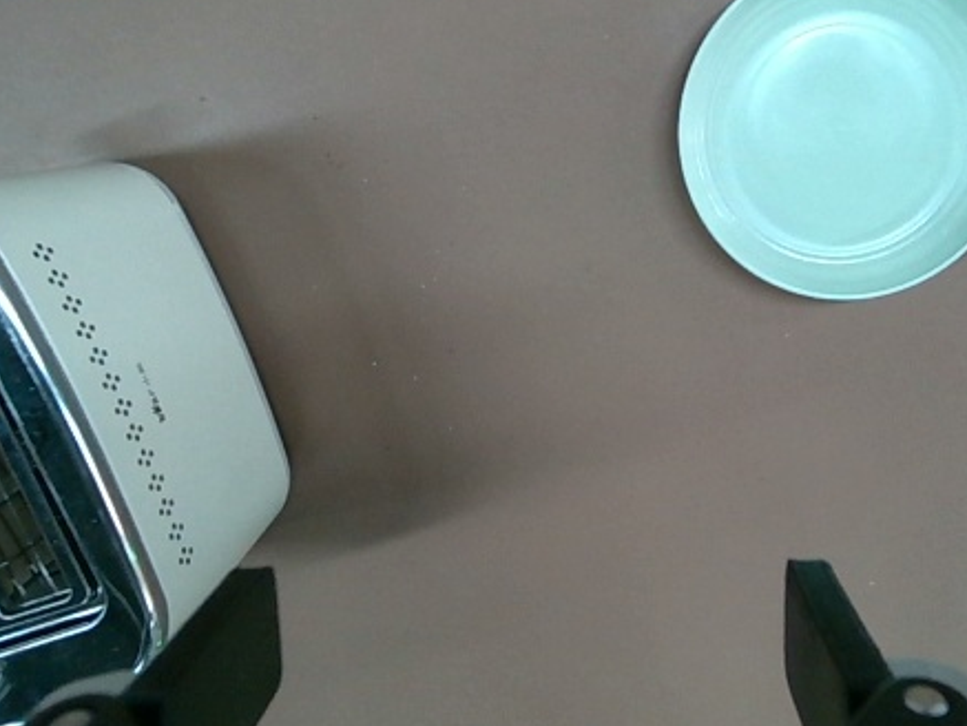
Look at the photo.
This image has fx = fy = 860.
Q: Where would you grab the toaster, its right or left side, to pull it out toward the nearest side edge of the image?
A: left
Q: If the robot shifts sideways to the camera's left, does it go away from or toward the toaster?
A: toward
